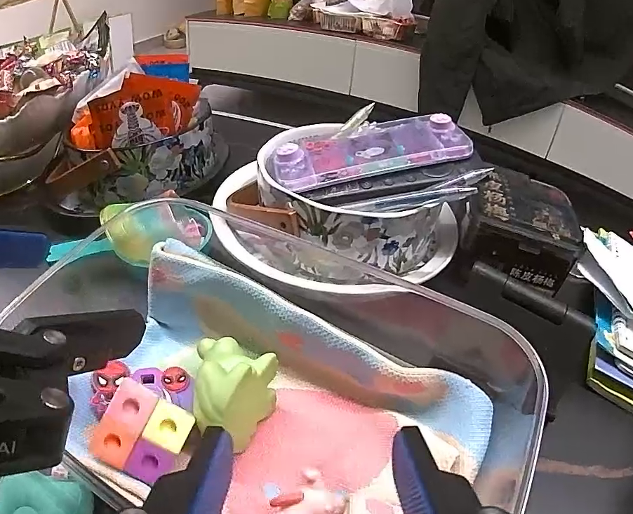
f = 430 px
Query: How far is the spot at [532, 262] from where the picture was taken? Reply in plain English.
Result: In this image, the depth of the spot at [532, 262] is roughly 0.291 metres.
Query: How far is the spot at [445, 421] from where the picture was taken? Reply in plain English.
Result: In this image, the depth of the spot at [445, 421] is roughly 0.200 metres.
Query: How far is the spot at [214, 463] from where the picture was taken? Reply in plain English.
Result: In this image, the depth of the spot at [214, 463] is roughly 0.098 metres.
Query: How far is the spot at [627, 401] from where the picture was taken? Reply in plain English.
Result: In this image, the depth of the spot at [627, 401] is roughly 0.238 metres.
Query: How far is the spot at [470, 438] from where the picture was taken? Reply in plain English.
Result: In this image, the depth of the spot at [470, 438] is roughly 0.187 metres.
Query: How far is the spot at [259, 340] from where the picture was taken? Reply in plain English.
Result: In this image, the depth of the spot at [259, 340] is roughly 0.234 metres.
